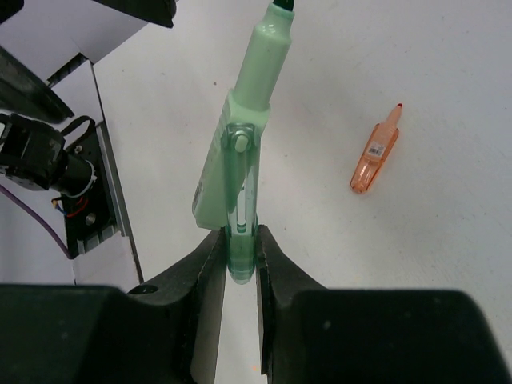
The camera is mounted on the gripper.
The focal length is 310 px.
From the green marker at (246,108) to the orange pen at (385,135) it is 30 centimetres.
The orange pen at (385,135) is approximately 3 centimetres in width.
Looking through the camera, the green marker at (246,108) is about 9 centimetres away.
